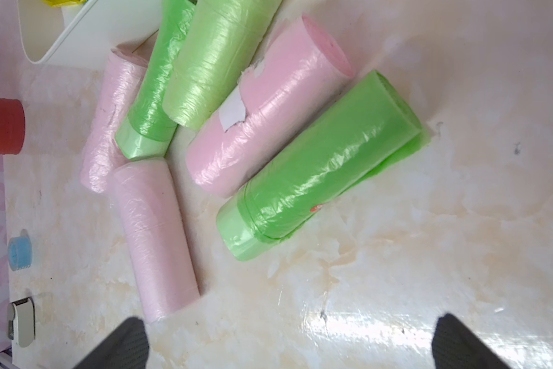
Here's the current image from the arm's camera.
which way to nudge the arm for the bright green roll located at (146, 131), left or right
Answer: Left.
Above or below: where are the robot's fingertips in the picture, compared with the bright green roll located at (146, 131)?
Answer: Below.
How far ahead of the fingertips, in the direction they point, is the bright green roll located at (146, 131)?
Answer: 20.7 cm.
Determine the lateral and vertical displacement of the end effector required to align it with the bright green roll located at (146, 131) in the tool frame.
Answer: Left by 12.7 cm; down by 2.8 cm.
